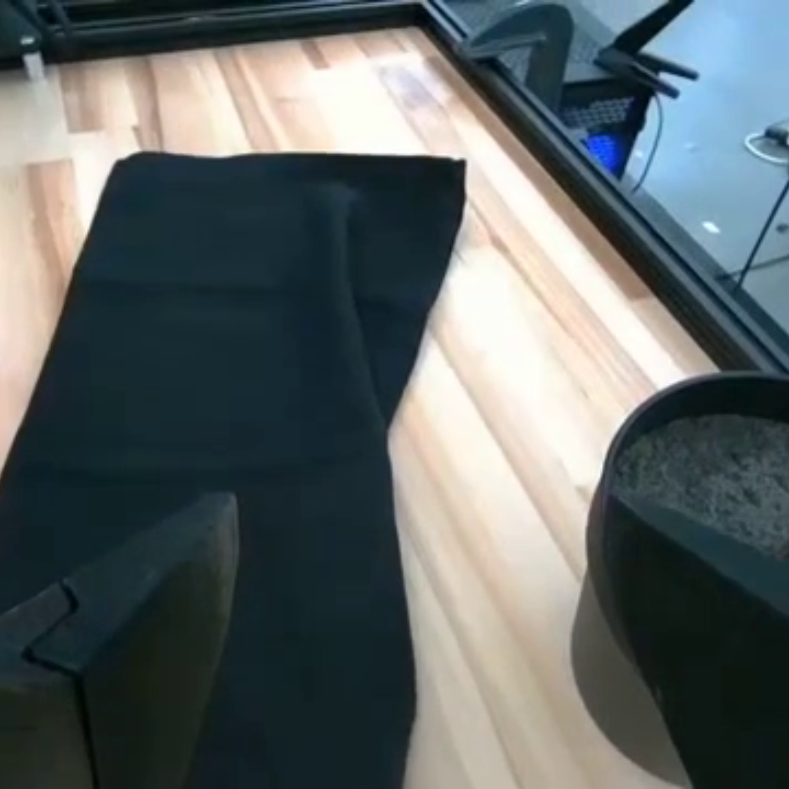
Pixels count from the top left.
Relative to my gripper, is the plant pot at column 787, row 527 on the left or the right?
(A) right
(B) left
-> (A) right
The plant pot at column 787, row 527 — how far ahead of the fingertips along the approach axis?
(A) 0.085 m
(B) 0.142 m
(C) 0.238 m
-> (A) 0.085 m
